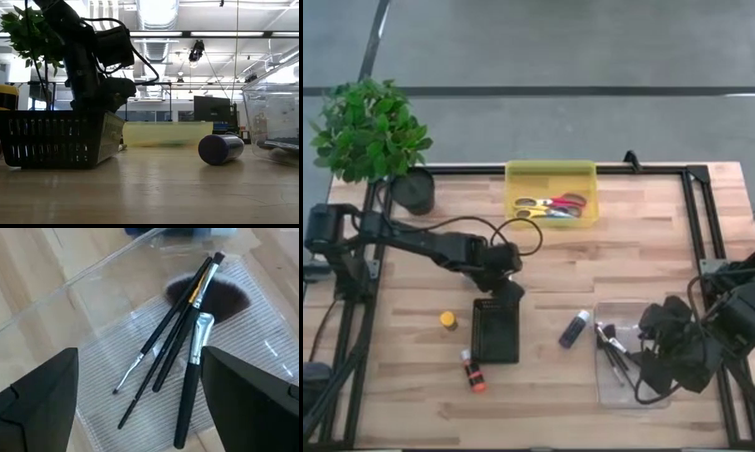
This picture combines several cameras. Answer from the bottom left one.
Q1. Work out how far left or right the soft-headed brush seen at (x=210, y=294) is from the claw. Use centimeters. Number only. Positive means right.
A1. +7.1

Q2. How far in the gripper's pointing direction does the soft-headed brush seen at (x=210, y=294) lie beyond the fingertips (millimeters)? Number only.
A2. 159

